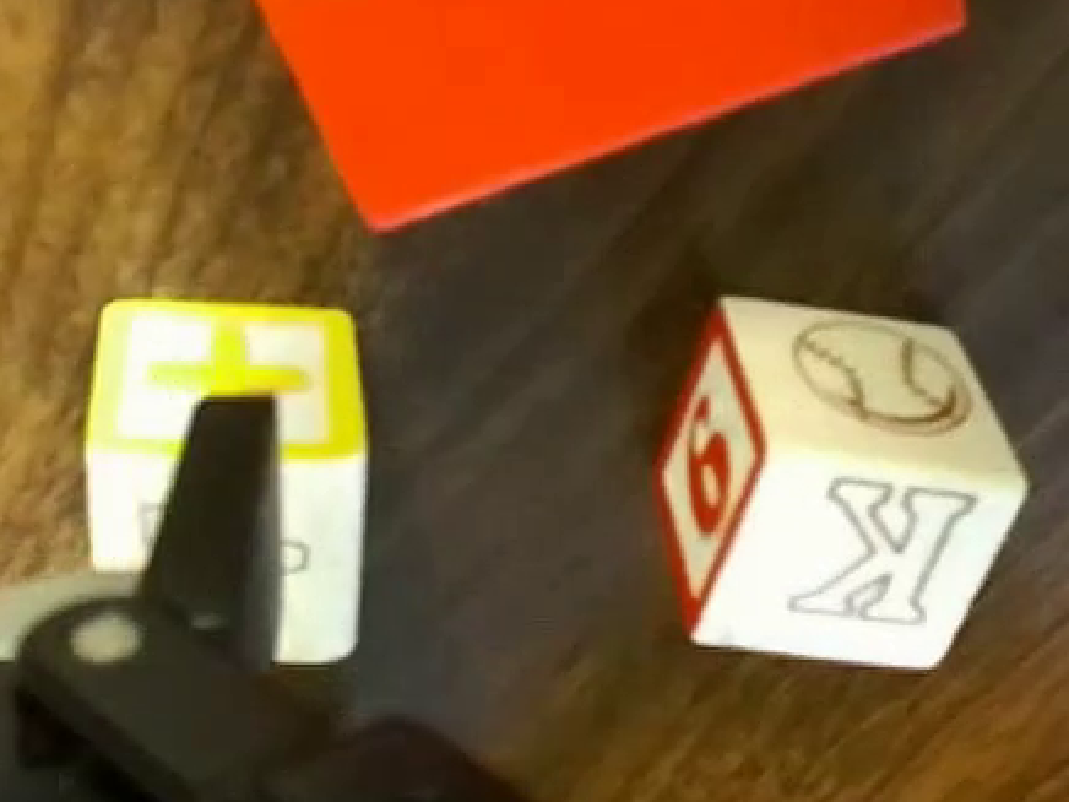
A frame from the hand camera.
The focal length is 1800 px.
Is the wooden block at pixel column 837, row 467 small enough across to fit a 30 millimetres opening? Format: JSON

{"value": false}

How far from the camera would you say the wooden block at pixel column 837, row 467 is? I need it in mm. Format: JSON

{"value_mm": 190}

